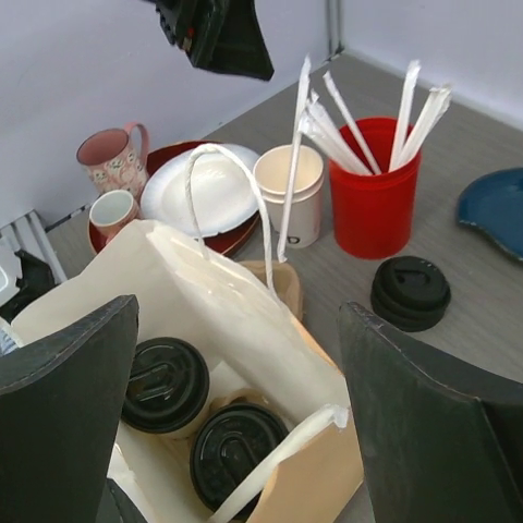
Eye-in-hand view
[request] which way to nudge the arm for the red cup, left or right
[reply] Right
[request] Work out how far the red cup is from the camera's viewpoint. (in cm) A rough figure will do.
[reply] Approx. 50 cm
